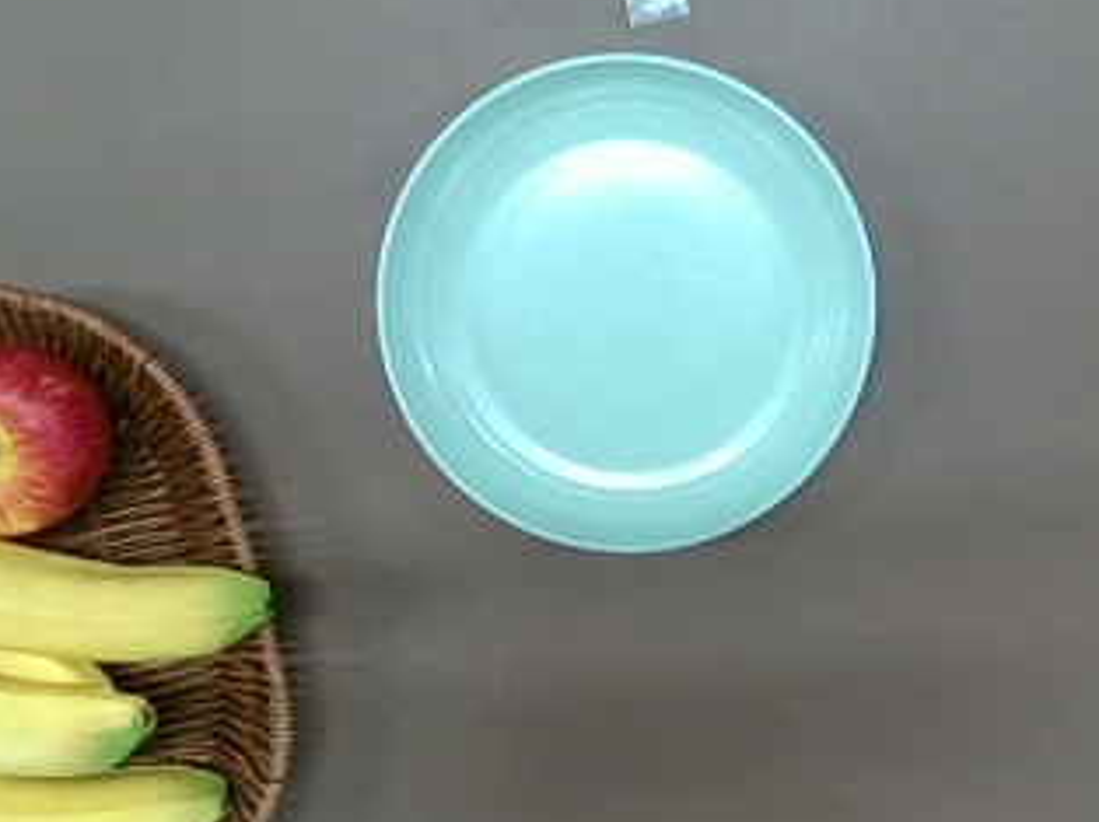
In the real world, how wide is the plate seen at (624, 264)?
19.7 centimetres.
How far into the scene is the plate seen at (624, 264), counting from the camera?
55.4 centimetres.
